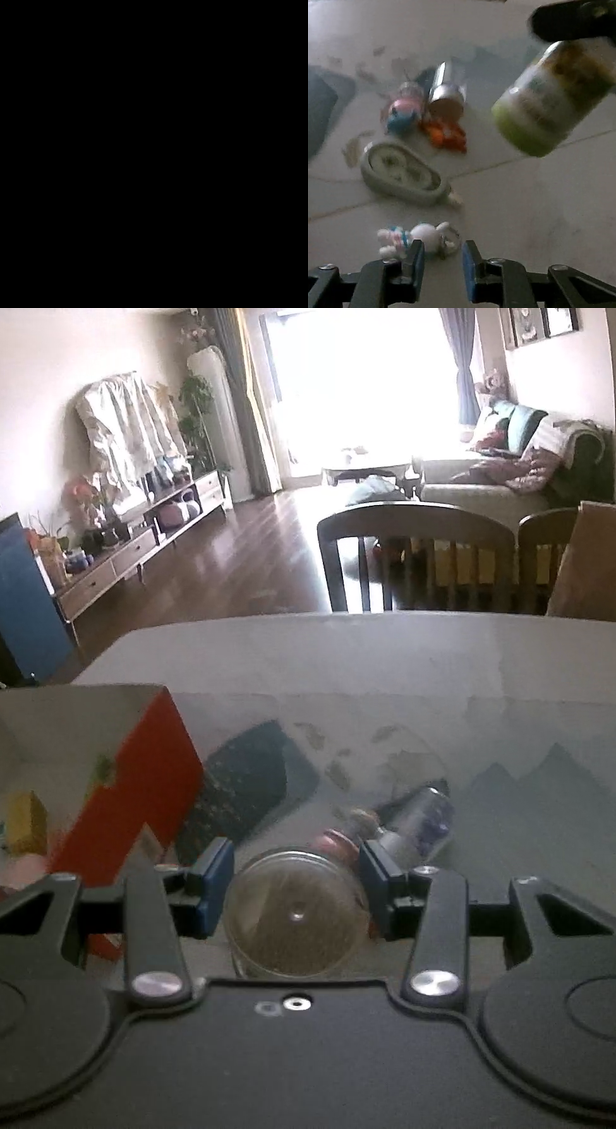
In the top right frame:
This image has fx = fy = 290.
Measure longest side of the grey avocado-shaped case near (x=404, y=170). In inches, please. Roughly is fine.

close to 3 in

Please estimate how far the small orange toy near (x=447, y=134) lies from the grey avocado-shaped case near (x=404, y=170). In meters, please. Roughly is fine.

Approximately 0.07 m.

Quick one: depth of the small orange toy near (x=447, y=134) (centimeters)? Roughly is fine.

29 cm, roughly.

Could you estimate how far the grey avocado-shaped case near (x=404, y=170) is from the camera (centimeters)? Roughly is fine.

25 cm or so.

